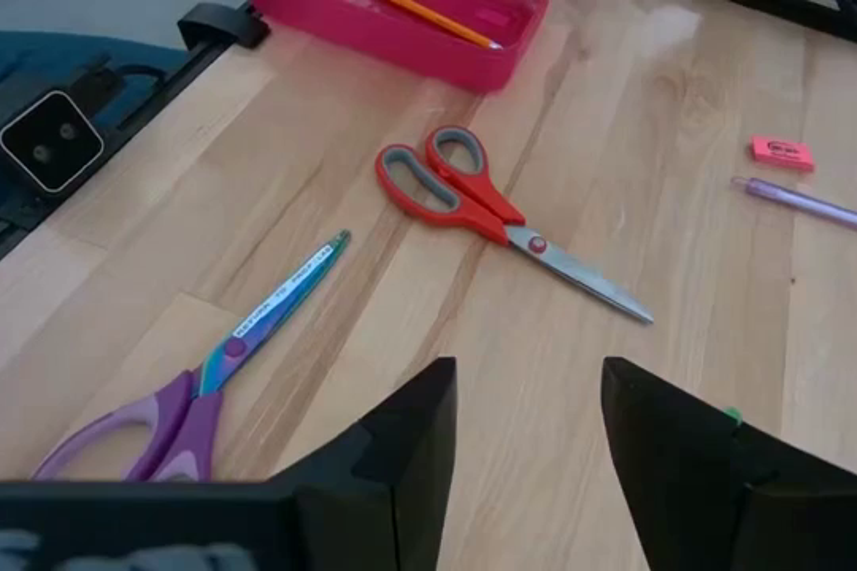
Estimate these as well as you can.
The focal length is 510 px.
How far to the side of the end effector does the pen at (759, 187) lie (metres)? Tell me briefly.
Probably 0.186 m to the right.
how far ahead of the gripper tips is the pen at (759, 187) along its axis
In metres, please. Answer in a sentence.
It's 0.262 m.
